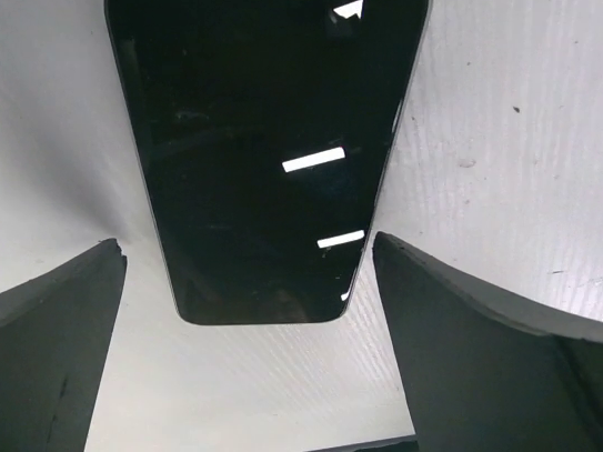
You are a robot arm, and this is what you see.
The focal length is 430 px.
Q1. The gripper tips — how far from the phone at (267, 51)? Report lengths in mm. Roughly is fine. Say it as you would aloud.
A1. sixty-nine millimetres

